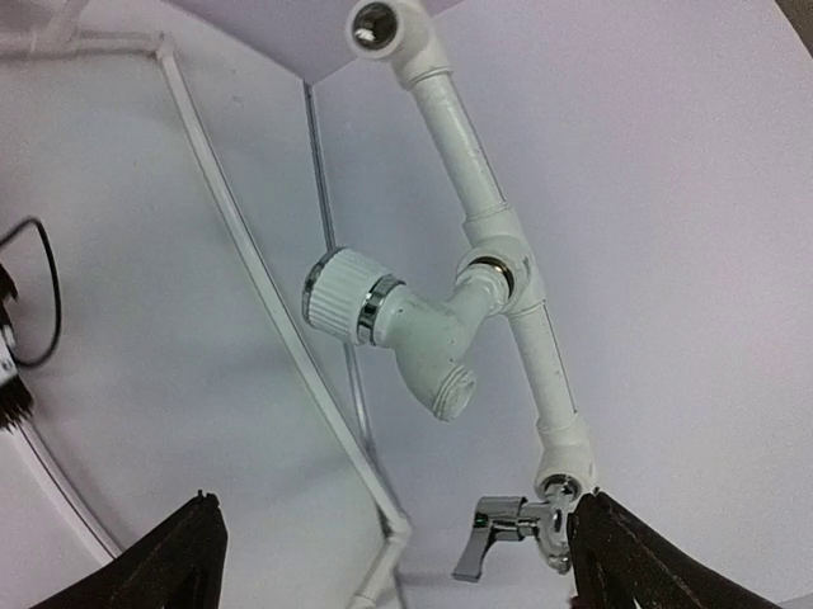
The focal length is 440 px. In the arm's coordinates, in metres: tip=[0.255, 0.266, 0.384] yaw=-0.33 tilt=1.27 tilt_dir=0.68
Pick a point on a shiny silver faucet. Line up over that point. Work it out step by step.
Shiny silver faucet: at (503, 519)
Going straight down, the gripper lands at: (17, 467)
Gap right in the image ≈ 0.196 m
Gap up in the image ≈ -0.004 m
Image right, in the arm's axes = (cos(yaw), sin(yaw)) = (cos(-0.33), sin(-0.33)) = (0.946, -0.324)
Image up, in the arm's axes = (-sin(yaw), cos(yaw)) = (0.324, 0.946)
Move = gap right · image right + gap up · image up = 0.196 · (0.946, -0.324) + (-0.004) · (0.324, 0.946) = (0.184, -0.067) m
New position = tip + move = (0.255, 0.266) + (0.184, -0.067) = (0.439, 0.199) m
Distance to move = √(0.184² + (-0.067)²) = 0.196 m
Lined up to begin with (within 0.02 m)? 0.196 ≥ 0.02, so no
